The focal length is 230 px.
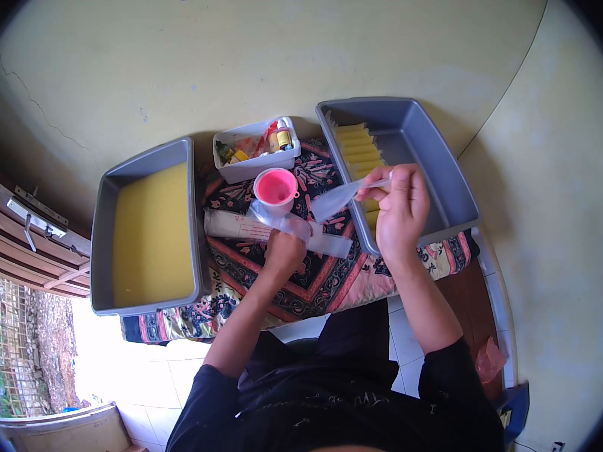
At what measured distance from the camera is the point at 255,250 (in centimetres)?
50.9

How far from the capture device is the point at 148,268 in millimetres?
428

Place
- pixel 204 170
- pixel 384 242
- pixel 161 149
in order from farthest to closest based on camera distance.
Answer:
pixel 204 170 > pixel 161 149 > pixel 384 242

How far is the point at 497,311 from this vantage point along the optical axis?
75.1 centimetres

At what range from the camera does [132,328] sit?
423mm

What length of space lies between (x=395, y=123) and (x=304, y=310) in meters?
0.56

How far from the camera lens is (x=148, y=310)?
1.084 feet

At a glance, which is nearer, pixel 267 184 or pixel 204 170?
pixel 267 184

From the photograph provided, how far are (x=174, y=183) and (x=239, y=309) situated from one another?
14.71 inches

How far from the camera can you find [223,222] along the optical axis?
0.51m

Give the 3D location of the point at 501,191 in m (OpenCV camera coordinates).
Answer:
(0.867, -0.160, 0.714)

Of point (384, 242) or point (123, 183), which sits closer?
point (384, 242)

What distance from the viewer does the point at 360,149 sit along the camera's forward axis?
1.719 feet

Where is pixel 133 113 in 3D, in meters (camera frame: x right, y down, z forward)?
(-0.366, -0.254, 0.365)

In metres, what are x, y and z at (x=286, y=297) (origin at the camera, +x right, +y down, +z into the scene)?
(-0.030, 0.149, 0.466)

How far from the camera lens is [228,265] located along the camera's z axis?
0.49m

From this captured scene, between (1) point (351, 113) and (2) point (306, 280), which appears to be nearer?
(2) point (306, 280)

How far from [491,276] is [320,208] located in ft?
3.40

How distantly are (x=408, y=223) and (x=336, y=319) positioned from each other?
474mm

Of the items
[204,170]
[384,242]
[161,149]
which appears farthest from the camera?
[204,170]

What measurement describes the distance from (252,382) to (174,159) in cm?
59.8

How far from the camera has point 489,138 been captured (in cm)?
69.0

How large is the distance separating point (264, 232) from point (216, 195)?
6.71 inches
